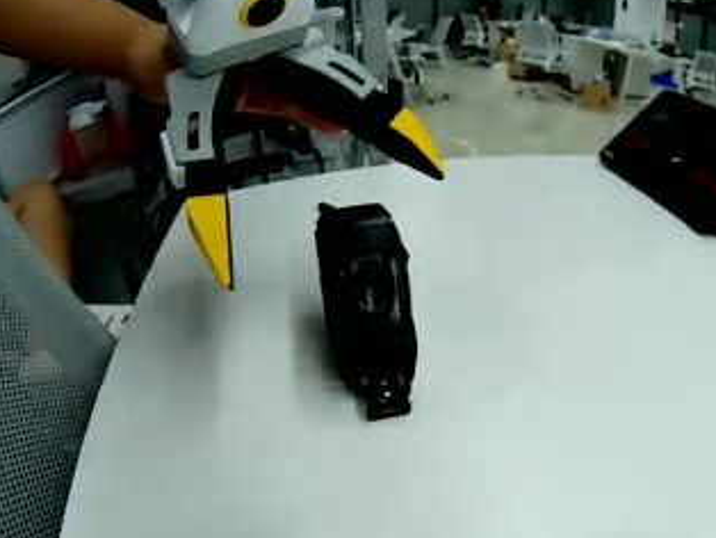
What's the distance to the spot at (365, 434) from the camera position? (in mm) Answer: 235
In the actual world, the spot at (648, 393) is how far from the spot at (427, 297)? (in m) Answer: 0.161
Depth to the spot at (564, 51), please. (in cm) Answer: 392.4
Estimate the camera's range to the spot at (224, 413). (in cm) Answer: 25.8
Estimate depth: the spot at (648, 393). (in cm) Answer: 23.2
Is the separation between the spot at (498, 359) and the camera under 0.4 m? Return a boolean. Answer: True
